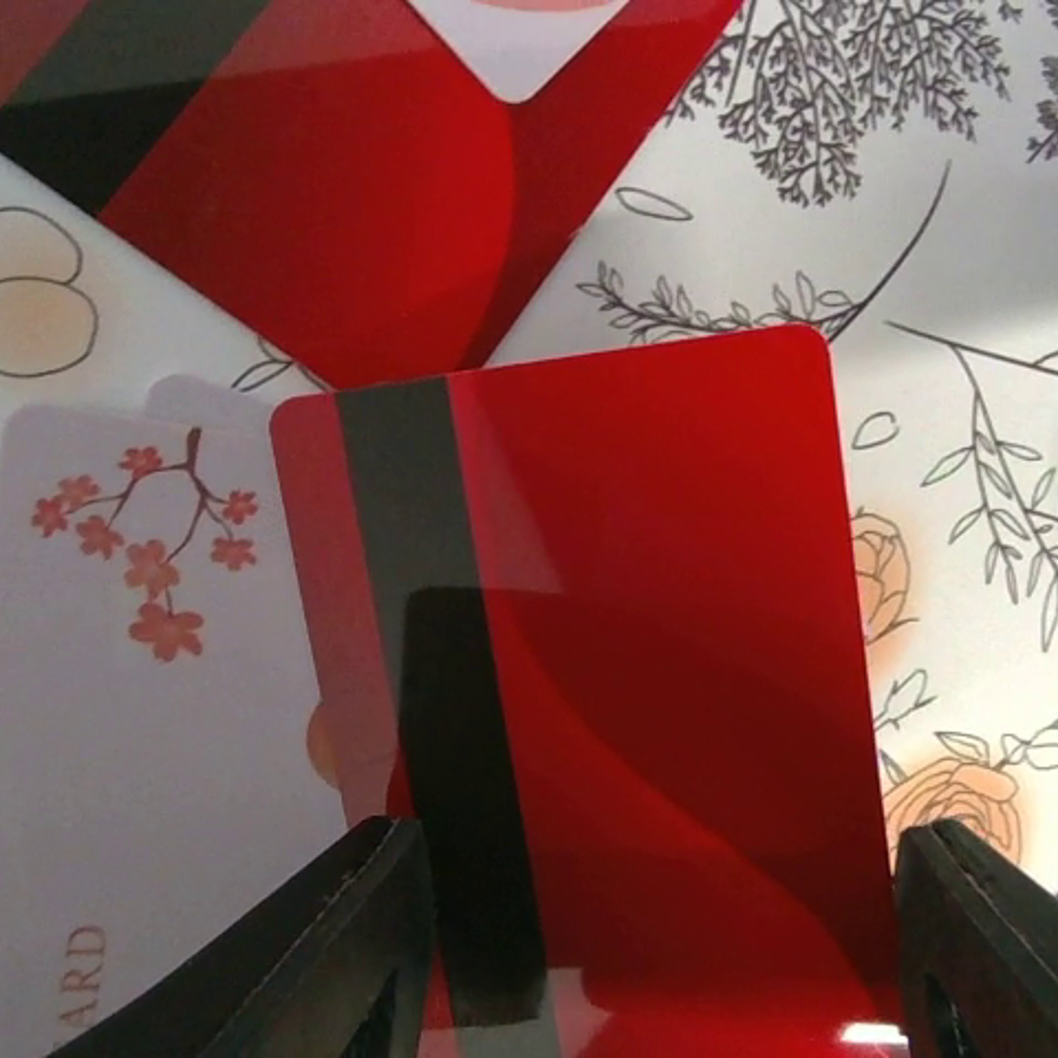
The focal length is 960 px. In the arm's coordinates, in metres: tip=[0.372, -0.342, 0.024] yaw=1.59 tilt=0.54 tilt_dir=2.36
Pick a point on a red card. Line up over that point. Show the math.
Red card: at (583, 585)
Going straight down, the gripper lands at: (666, 871)
Gap right in the picture ≈ -0.007 m
Gap up in the picture ≈ 0.029 m
Picture right, in the arm's axes = (cos(yaw), sin(yaw)) = (cos(1.59), sin(1.59)) = (-0.019, 1.000)
Picture up, in the arm's axes = (-sin(yaw), cos(yaw)) = (-1.000, -0.019)
Move = gap right * picture right + gap up * picture up = -0.007 * (-0.019, 1.000) + 0.029 * (-1.000, -0.019) = (-0.029, -0.008) m
Target = tip + move = (0.372, -0.342) + (-0.029, -0.008) = (0.343, -0.350) m
Length of the move = sqrt((-0.029)^2 + (-0.008)^2) = 0.030 m
Already lined up (within 0.02 m)? 0.030 >= 0.02, so no
